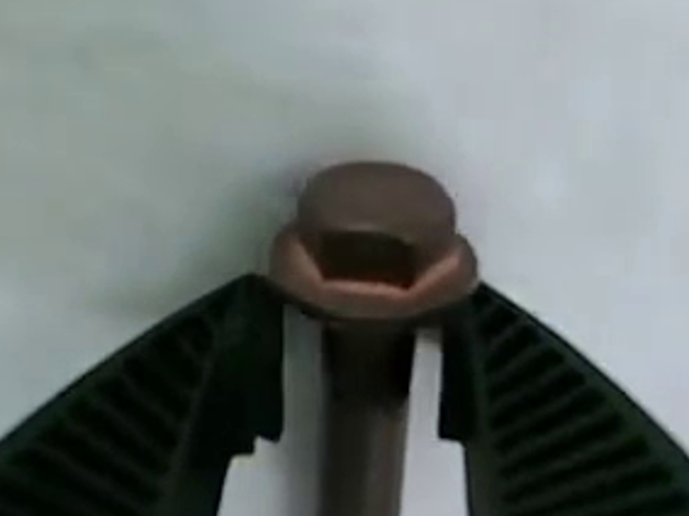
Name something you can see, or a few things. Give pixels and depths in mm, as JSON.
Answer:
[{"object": "bolt", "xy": [361, 451], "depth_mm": 127}]

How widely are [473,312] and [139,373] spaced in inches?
1.39

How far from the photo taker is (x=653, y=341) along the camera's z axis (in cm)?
14.0

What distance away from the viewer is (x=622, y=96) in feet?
0.412

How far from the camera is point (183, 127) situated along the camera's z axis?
0.126 m

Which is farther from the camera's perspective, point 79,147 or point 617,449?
point 79,147

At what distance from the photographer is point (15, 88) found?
0.406 feet

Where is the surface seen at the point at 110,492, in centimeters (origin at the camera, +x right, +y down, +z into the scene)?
(-2.0, 2.0, 9.7)

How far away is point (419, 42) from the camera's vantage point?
122 mm

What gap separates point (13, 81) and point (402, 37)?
0.146 ft

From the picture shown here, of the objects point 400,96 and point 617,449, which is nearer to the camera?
point 617,449

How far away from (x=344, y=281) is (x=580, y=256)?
0.034 m

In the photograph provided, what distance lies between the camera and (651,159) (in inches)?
5.08

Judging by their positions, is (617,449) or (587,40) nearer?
(617,449)

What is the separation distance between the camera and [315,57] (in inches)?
4.84

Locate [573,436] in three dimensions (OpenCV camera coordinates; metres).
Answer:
(0.021, 0.016, 0.101)

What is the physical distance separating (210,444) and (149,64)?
0.140 ft

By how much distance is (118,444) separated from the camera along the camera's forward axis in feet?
0.334
